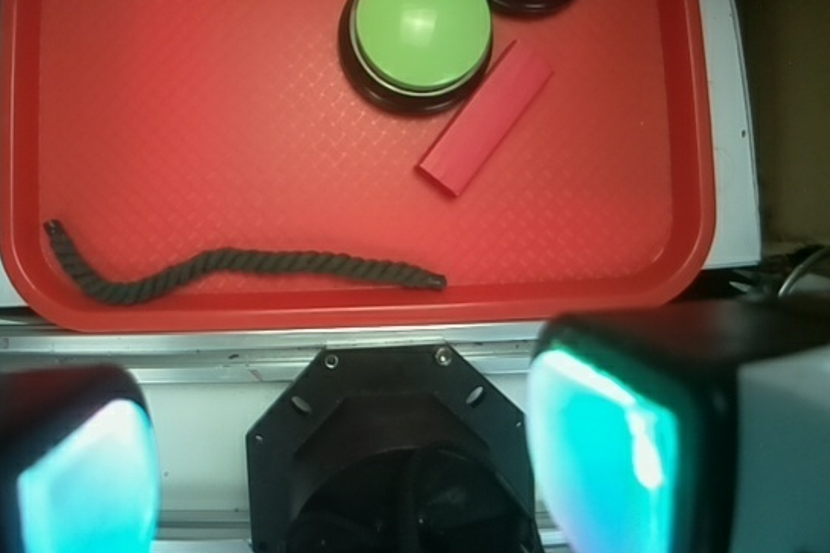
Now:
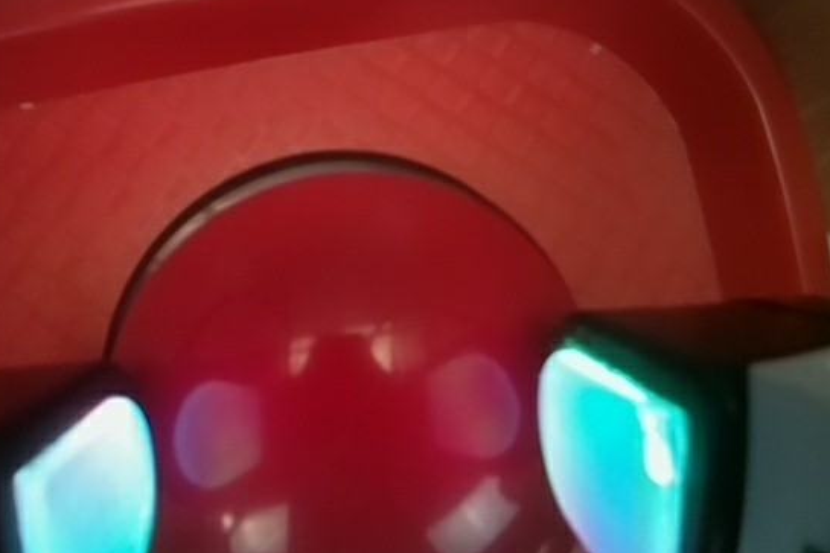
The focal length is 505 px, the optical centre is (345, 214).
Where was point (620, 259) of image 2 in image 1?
out of view
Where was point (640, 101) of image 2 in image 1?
out of view
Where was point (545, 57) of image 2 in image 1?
out of view
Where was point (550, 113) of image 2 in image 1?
out of view
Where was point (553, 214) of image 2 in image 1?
out of view
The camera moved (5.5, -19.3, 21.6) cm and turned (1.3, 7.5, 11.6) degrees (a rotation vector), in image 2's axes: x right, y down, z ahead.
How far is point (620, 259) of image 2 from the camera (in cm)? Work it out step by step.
Match in image 1: out of view, so can't triangulate
Depth by eye: about 10.8 cm
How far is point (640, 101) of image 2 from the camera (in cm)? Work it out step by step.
Match in image 1: out of view, so can't triangulate
Depth by eye: about 11.0 cm
